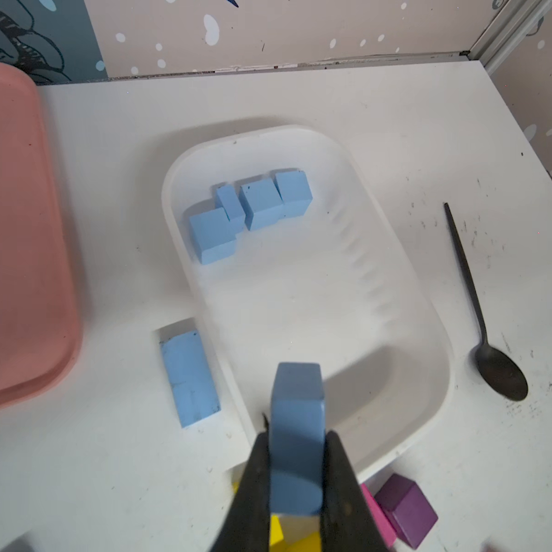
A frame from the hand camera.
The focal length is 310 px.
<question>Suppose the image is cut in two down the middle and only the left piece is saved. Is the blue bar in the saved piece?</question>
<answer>yes</answer>
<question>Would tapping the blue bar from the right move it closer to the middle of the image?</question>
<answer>no</answer>
